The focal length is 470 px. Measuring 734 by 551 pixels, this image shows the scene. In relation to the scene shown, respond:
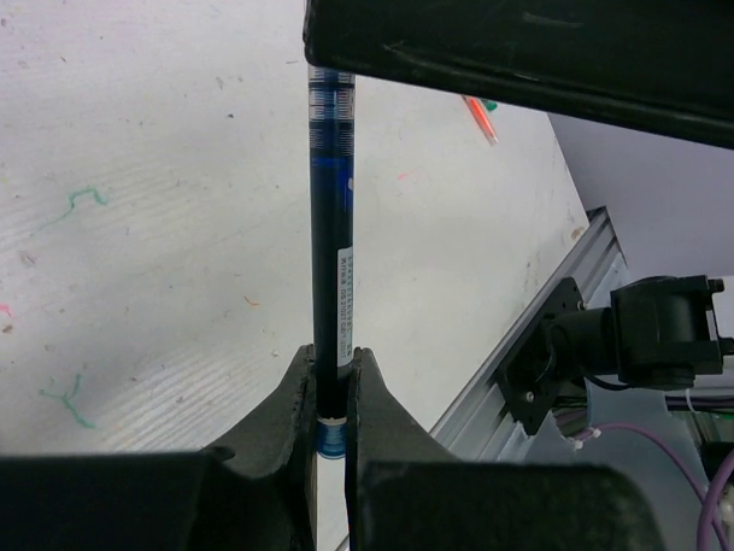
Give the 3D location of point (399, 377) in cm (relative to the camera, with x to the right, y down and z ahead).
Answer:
(2.3, 7.2, 32.8)

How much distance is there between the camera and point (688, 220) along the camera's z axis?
2.001ft

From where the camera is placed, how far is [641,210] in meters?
0.640

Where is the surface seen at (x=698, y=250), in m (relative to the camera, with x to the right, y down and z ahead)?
(0.445, -0.034, 0.618)

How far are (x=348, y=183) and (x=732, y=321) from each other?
358 mm

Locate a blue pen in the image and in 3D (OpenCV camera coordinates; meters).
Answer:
(330, 226), at (-0.008, -0.011, 0.103)

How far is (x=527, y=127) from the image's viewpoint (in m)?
0.558

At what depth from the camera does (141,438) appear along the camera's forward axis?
0.210 meters

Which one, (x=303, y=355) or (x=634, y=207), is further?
(x=634, y=207)

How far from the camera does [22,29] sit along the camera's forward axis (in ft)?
0.688

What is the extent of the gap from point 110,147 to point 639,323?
0.383 meters

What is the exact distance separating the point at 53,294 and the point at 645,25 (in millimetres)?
221

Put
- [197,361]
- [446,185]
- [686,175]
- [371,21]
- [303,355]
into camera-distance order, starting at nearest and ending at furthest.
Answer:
[371,21] < [303,355] < [197,361] < [446,185] < [686,175]

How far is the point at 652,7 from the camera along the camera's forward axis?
71 millimetres

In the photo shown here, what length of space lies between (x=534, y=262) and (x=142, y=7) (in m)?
0.411

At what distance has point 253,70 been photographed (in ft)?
0.964

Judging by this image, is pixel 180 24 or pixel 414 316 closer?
pixel 180 24

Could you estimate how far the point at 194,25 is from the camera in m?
0.271
